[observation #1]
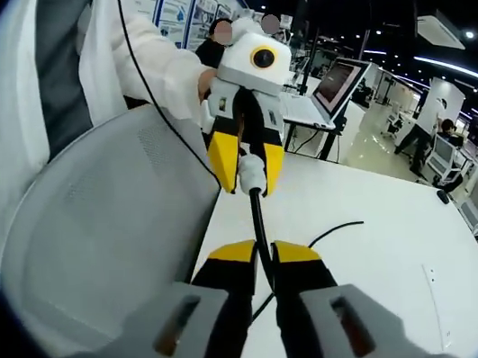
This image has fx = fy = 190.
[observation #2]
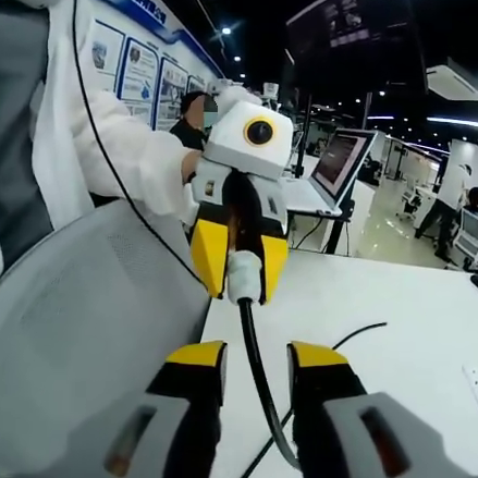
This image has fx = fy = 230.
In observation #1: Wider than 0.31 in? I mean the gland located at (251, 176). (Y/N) Y
